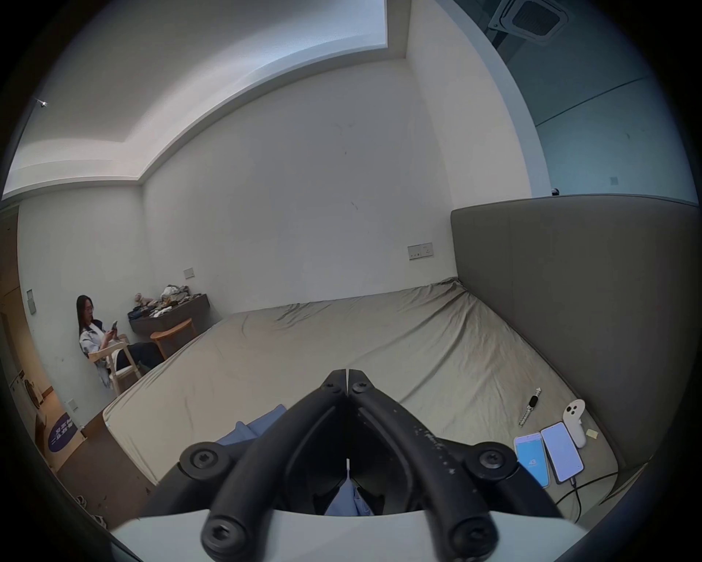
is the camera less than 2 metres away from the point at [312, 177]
Yes.
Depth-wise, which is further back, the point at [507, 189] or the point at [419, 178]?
The point at [419, 178].
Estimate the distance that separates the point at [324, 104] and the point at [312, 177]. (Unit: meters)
About 0.611 metres.
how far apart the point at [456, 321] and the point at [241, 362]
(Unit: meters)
About 1.043 metres.
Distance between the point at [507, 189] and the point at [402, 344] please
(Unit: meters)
About 0.762 metres.
